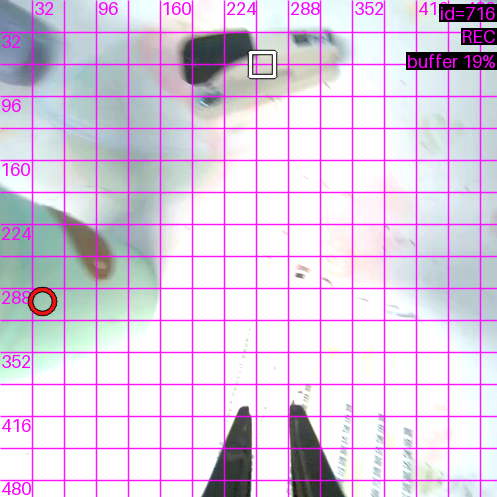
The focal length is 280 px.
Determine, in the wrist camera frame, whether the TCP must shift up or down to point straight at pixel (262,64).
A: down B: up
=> B
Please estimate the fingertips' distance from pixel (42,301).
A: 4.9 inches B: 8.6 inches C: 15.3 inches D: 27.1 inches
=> A
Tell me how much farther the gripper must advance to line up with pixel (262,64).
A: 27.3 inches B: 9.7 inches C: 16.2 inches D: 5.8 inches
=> B
